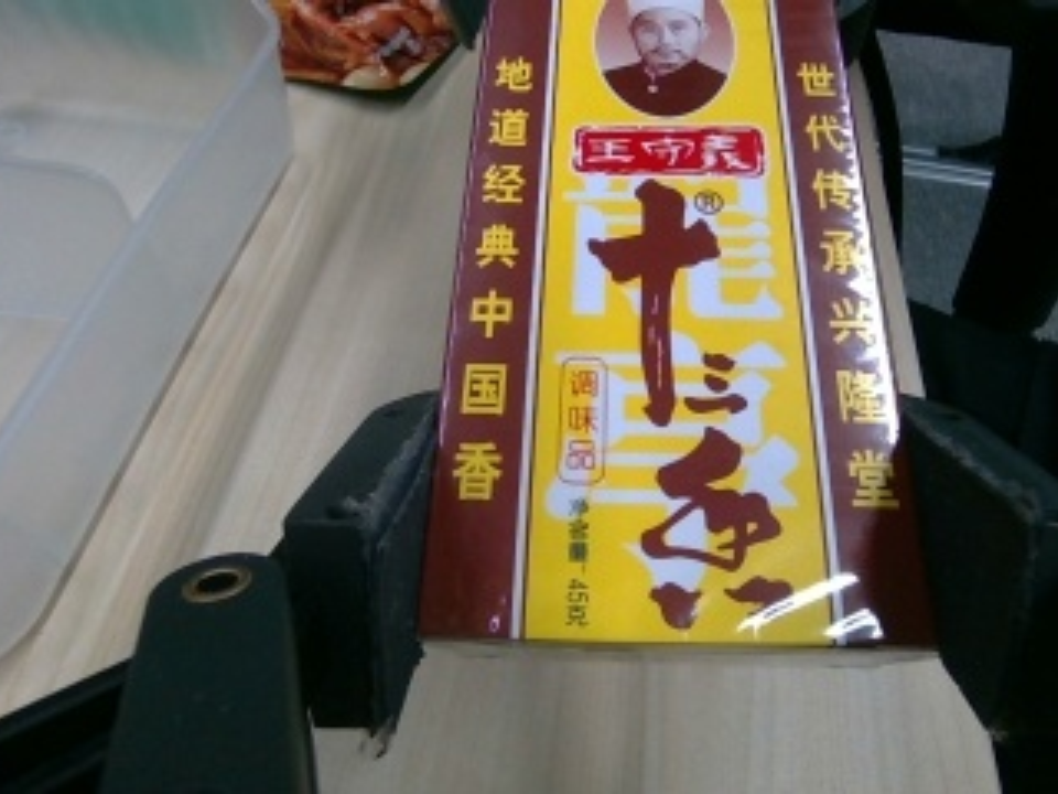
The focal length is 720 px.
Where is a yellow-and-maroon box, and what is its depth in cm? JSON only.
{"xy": [672, 504], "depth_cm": 8.0}
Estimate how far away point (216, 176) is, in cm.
21.5
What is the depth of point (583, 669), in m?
0.18
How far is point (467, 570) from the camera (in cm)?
7.8
